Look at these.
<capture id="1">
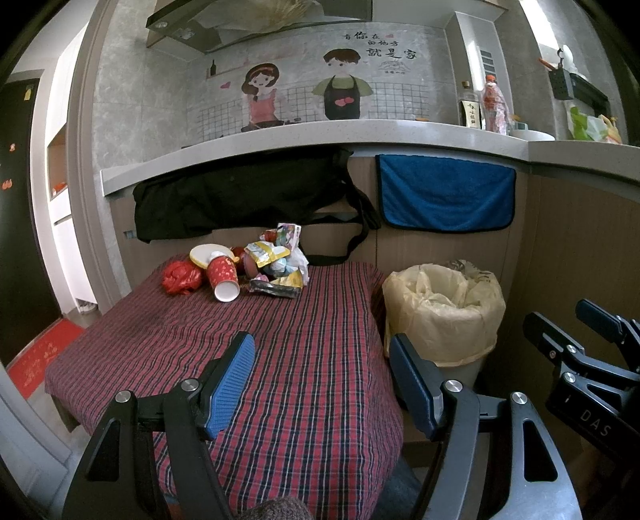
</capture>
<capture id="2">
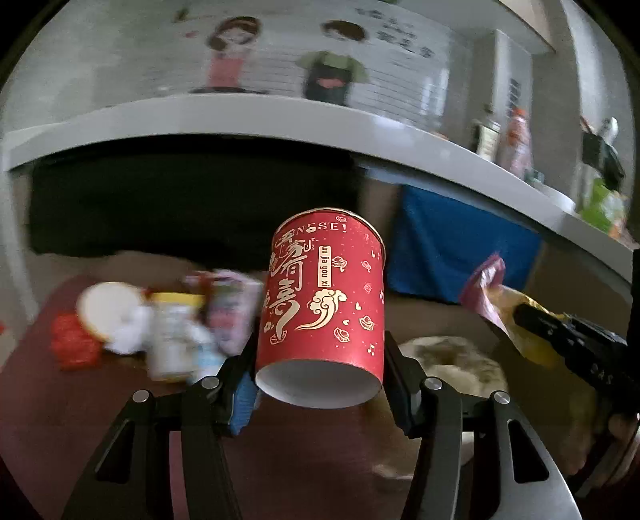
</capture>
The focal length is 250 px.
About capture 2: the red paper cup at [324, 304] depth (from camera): 3.3 inches.
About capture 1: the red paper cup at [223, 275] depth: 17.5 inches.
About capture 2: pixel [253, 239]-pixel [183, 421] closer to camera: Pixel [183, 421].
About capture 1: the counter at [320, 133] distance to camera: 18.5 inches.
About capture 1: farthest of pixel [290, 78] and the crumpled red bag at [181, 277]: Pixel [290, 78].
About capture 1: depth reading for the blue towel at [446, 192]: 19.1 inches.
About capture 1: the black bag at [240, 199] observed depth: 21.8 inches.
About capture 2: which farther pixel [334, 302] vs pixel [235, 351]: Pixel [235, 351].
